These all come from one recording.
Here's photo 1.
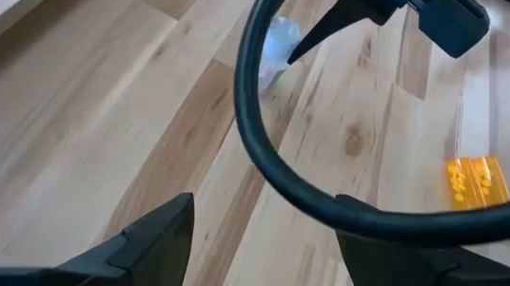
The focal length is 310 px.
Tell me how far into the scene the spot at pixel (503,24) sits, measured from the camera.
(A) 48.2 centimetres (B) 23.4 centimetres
(A) 48.2 centimetres
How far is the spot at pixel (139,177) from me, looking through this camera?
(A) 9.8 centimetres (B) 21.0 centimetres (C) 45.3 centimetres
(B) 21.0 centimetres
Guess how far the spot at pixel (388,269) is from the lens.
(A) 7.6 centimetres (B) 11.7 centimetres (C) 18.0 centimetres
(A) 7.6 centimetres
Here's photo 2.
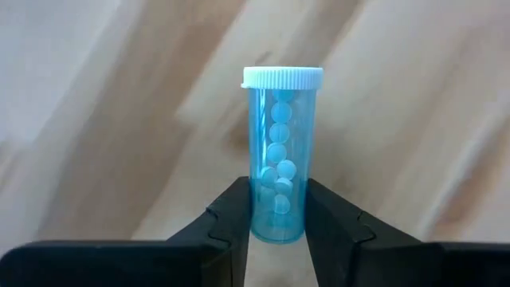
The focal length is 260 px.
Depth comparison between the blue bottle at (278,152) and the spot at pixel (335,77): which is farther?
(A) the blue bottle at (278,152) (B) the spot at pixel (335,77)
(B) the spot at pixel (335,77)
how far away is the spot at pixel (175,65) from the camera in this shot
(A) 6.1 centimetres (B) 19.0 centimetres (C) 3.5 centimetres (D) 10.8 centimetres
(D) 10.8 centimetres
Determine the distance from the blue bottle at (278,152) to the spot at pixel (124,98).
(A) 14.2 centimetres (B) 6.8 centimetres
(B) 6.8 centimetres
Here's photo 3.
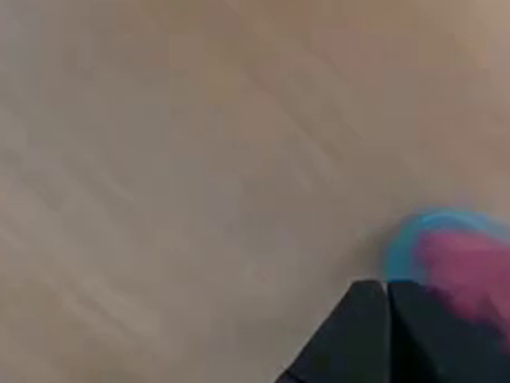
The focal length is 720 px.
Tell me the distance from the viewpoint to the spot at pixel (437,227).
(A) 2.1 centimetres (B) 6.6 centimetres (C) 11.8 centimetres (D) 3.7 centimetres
(C) 11.8 centimetres
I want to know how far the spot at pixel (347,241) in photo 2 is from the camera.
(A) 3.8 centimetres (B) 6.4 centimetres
(B) 6.4 centimetres
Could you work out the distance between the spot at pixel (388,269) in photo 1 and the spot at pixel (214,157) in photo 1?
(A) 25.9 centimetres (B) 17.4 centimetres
(B) 17.4 centimetres
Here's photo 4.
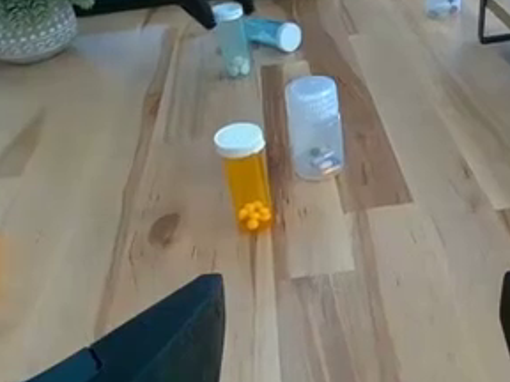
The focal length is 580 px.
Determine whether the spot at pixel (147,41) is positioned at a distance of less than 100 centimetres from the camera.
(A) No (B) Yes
(B) Yes
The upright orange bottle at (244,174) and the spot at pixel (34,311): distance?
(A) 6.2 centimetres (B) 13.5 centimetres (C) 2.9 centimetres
(B) 13.5 centimetres
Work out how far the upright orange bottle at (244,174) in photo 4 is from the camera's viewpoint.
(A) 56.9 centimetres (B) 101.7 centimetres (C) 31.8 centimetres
(C) 31.8 centimetres
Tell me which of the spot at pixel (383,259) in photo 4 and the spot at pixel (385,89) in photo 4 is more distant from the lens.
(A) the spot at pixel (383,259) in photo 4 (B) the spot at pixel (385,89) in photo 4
(B) the spot at pixel (385,89) in photo 4
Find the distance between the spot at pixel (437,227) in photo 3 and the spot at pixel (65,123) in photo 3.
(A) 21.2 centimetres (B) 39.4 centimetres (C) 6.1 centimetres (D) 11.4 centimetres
(C) 6.1 centimetres
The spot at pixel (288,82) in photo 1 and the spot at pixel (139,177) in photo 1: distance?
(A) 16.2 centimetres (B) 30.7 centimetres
(A) 16.2 centimetres
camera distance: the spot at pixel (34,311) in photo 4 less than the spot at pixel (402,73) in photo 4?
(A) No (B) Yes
(B) Yes
